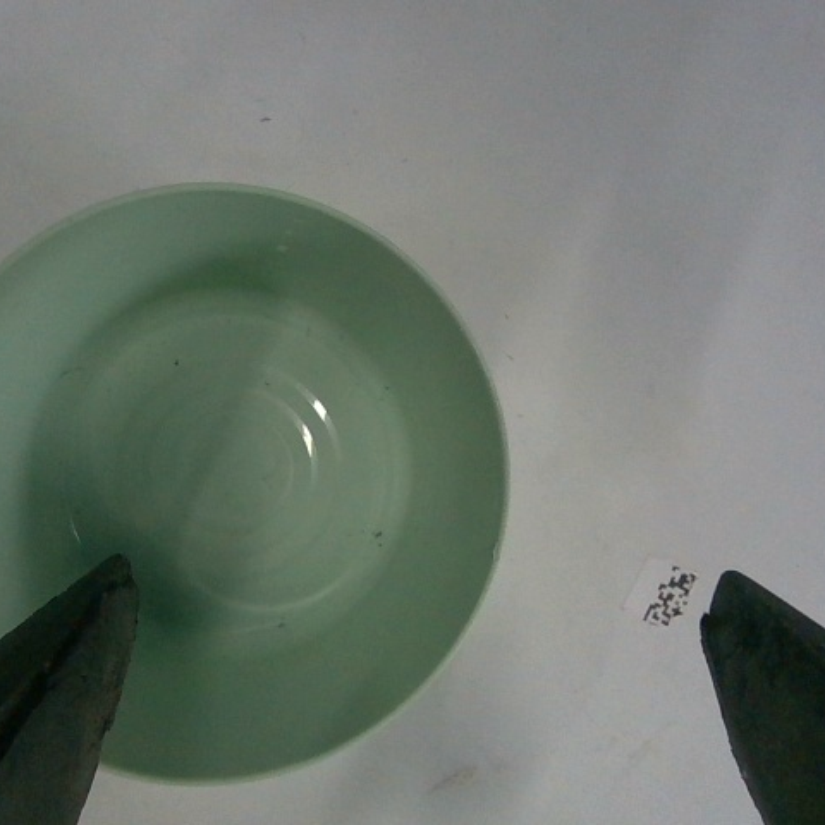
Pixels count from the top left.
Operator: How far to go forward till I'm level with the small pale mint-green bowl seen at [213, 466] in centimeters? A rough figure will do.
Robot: 7
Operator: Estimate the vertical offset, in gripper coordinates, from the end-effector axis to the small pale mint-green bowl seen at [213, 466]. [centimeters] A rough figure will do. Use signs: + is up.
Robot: -3
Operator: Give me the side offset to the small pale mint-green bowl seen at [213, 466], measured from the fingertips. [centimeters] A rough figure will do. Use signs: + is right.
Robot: -5
